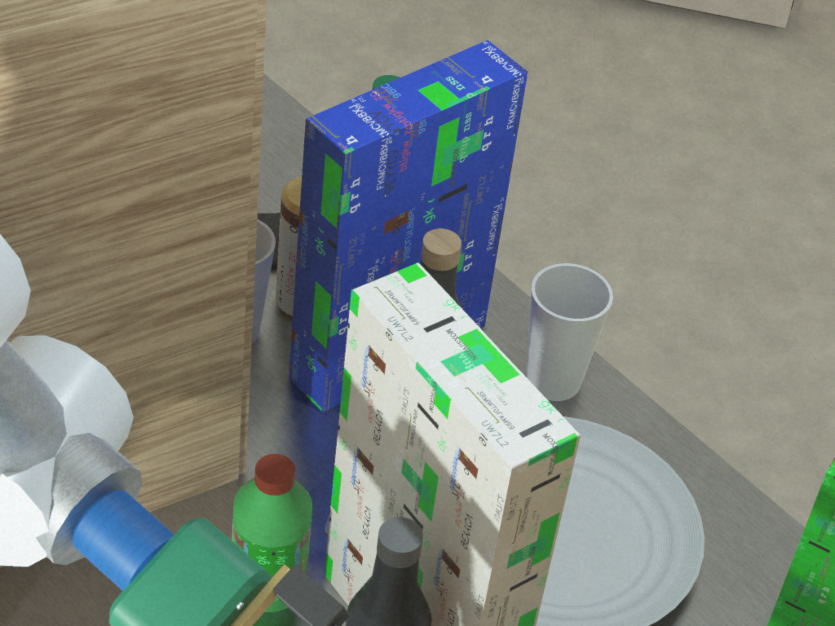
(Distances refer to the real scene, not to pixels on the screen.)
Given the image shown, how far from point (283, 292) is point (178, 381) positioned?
0.266 m

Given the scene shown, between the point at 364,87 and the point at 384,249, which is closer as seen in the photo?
the point at 384,249

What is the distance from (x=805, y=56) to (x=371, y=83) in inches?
31.04

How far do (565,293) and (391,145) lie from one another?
0.883 feet

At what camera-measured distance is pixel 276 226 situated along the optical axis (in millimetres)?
1779

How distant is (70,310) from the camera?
4.352 ft

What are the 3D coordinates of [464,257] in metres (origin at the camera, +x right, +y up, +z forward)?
(0.041, 0.048, 1.623)

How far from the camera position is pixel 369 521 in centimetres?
139.1

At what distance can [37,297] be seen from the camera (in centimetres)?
130.1

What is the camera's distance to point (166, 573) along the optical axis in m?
1.145

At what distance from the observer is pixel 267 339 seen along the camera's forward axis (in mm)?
1684

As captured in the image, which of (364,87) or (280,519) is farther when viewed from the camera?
(364,87)

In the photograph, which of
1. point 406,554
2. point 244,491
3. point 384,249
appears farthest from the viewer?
point 384,249

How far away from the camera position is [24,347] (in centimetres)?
121.7

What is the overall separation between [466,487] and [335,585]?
11.38 inches

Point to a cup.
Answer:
(562, 337)

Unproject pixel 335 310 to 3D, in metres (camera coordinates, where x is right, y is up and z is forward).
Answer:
(-0.068, 0.002, 1.542)

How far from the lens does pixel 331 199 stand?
146.4 cm
